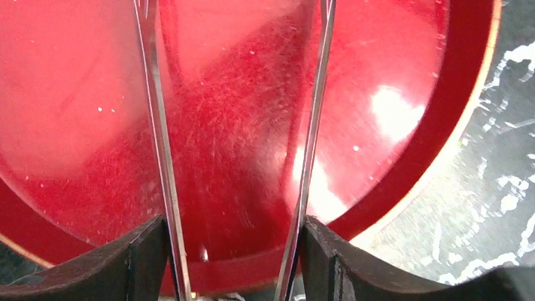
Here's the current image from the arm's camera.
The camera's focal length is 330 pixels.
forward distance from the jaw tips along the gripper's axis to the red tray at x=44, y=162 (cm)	4.3
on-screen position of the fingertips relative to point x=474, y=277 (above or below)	above
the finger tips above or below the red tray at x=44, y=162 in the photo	below
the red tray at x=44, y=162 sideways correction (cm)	left by 10.5
